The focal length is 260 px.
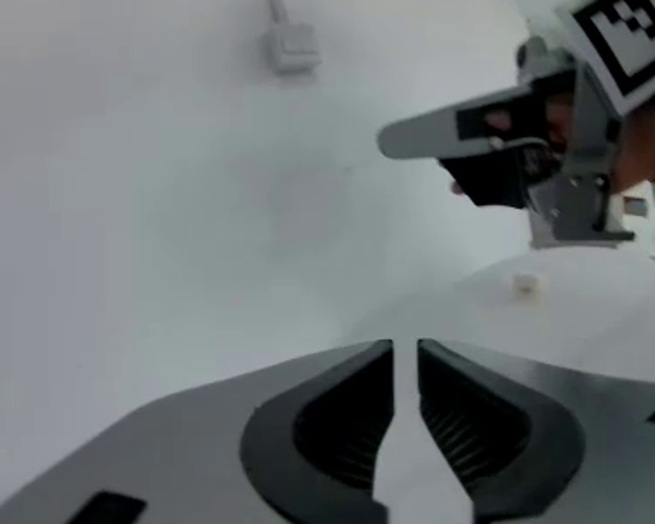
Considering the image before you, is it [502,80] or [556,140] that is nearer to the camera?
[556,140]

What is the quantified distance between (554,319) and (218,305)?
0.539m

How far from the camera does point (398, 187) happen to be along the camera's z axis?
0.592 meters

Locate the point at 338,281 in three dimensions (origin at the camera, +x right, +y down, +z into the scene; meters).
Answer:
(0.022, 0.039, 0.544)

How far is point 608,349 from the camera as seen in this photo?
22.0cm

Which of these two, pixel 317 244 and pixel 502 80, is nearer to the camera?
pixel 317 244

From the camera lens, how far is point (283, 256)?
0.482 m

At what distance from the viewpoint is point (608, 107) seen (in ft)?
0.210

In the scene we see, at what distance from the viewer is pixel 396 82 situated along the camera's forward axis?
550 millimetres

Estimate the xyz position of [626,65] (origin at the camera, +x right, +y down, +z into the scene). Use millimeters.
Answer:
(133, -89, 47)

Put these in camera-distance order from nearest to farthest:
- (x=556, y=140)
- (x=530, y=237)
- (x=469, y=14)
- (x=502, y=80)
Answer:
(x=556, y=140), (x=469, y=14), (x=502, y=80), (x=530, y=237)

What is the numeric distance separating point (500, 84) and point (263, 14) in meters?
1.057

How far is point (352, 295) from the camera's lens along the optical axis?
564mm

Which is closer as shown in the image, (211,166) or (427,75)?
(211,166)

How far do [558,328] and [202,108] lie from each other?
2.161 ft

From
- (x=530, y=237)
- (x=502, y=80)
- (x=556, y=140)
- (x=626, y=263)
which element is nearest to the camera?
(x=556, y=140)

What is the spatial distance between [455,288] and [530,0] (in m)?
3.924

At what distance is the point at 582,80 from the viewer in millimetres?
67

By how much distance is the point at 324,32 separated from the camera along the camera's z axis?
0.444 m

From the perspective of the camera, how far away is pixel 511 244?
94.5 centimetres

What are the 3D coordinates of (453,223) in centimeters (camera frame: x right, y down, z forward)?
(37.3, -10.8, 71.4)

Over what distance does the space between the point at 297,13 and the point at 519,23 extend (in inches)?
68.39

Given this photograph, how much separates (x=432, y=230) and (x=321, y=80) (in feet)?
1.535
